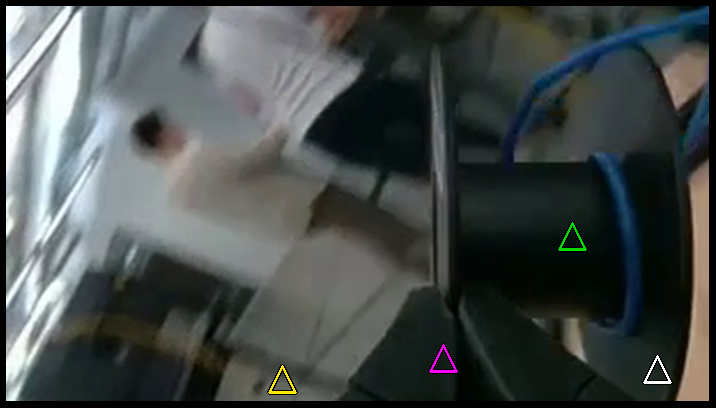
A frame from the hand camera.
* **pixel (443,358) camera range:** 0.077 metres
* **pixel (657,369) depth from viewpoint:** 0.116 metres
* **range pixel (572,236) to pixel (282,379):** 3.053 metres
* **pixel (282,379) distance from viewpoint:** 3.079 metres
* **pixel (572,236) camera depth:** 0.129 metres
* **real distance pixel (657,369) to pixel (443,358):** 0.056 metres
